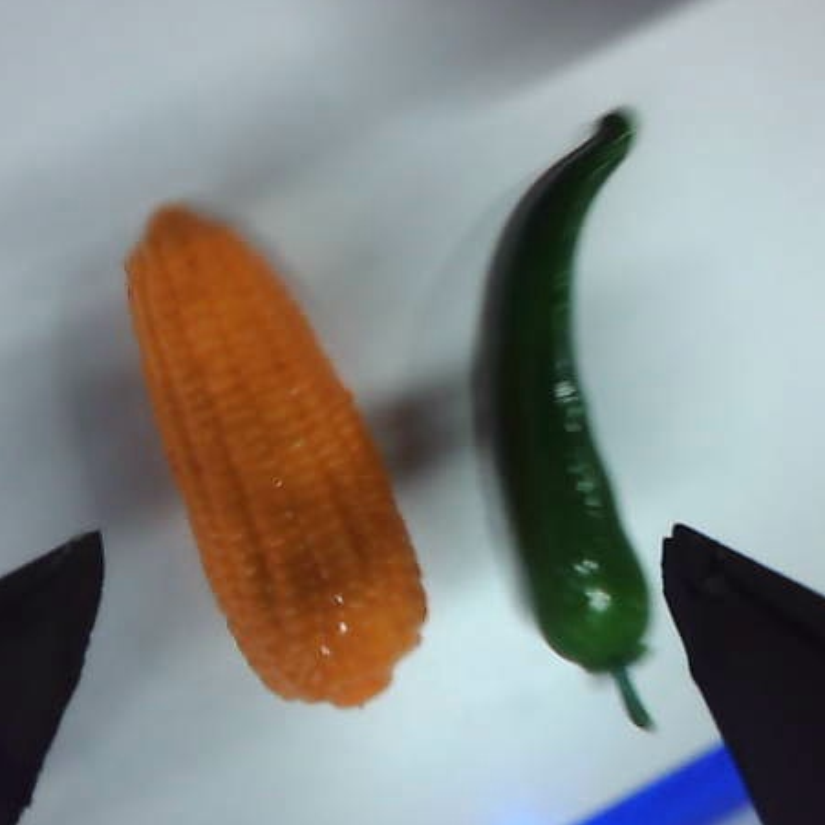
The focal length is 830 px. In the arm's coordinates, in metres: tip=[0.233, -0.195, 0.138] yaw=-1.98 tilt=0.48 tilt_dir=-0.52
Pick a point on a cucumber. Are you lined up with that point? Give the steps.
Cucumber: at (558, 423)
Spot straight below the gripper: (373, 536)
Offset right in the image ~ 0.051 m
Offset up in the image ~ 0.028 m
Image right, in the arm's axes = (cos(yaw), sin(yaw)) = (cos(-1.98), sin(-1.98)) = (-0.398, -0.917)
Image up, in the arm's axes = (-sin(yaw), cos(yaw)) = (0.917, -0.398)
Move = offset right * image right + offset up * image up = 0.051 * (-0.398, -0.917) + 0.028 * (0.917, -0.398) = (0.005, -0.058) m
New position = tip + move = (0.233, -0.195) + (0.005, -0.058) = (0.238, -0.253) m
Length of the move = sqrt(0.005**2 + (-0.058)**2) = 0.058 m
Lined up (within 0.02 m)? 0.058 >= 0.02, so no
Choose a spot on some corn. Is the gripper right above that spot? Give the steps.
Corn: at (277, 461)
Spot straight below the gripper: (373, 536)
Offset right in the image ~ -0.021 m
Offset up in the image ~ 0.017 m
Image right, in the arm's axes = (cos(yaw), sin(yaw)) = (cos(-1.98), sin(-1.98)) = (-0.398, -0.917)
Image up, in the arm's axes = (-sin(yaw), cos(yaw)) = (0.917, -0.398)
Move = offset right * image right + offset up * image up = -0.021 * (-0.398, -0.917) + 0.017 * (0.917, -0.398) = (0.024, 0.012) m
New position = tip + move = (0.233, -0.195) + (0.024, 0.012) = (0.257, -0.183) m
Length of the move = sqrt(0.024**2 + 0.012**2) = 0.027 m
Lined up (within 0.02 m)? 0.027 >= 0.02, so no
